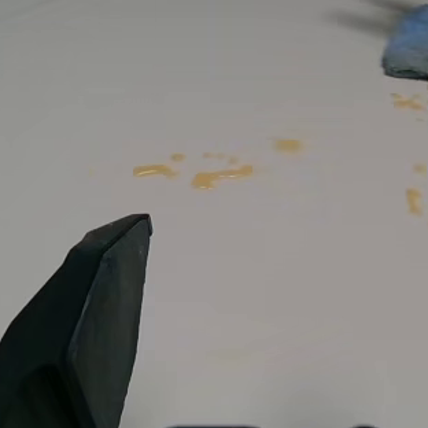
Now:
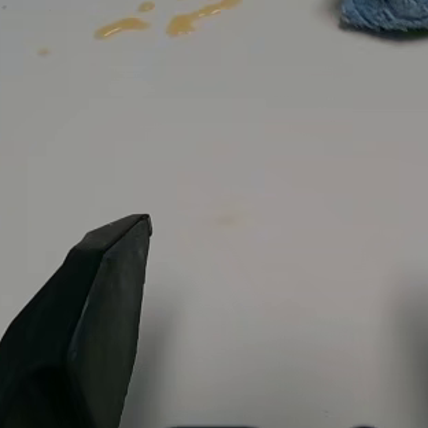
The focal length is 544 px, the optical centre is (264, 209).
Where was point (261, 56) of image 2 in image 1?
[267, 224]
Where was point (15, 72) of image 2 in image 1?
[58, 188]
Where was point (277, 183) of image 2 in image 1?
[268, 336]
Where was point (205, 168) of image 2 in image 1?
[211, 311]
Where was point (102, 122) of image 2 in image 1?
hidden
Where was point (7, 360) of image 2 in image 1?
on the gripper
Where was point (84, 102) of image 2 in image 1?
hidden
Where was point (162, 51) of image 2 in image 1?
[186, 200]
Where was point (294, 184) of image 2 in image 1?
[281, 340]
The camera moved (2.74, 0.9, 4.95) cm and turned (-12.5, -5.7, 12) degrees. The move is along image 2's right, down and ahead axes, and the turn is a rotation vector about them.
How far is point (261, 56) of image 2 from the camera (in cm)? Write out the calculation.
In image 1: (267, 224)
Lens distortion: small
With the camera's turn undone = (267, 224) rotated by (12.5, 5.7, -12) degrees = (312, 98)
Disparity in x = 312 - 261 = 51 px
Pixels from centre = 312 - 264 = 48 px
Depth = (focal length · move right - pixels from centre · move ahead) / disparity = (544 · 2.74 - 48 · 4.95) / 51 = (1490.56 - 237.6) / 51 = 1252.96 / 51 = 24.6 cm
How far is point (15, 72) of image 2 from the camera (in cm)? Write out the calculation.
In image 1: (58, 188)
Lens distortion: small
With the camera's turn undone = (58, 188) rotated by (12.5, 5.7, -12) degrees = (101, 108)
Disparity in x = 101 - 15 = 86 px
Pixels from centre = 101 - 264 = -163 px
Depth = (focal length · move right - pixels from centre · move ahead) / disparity = (544 · 2.74 - (-163) · 4.95) / 86 = (1490.56 - (-806.85)) / 86 = 2297.41 / 86 = 26.7 cm
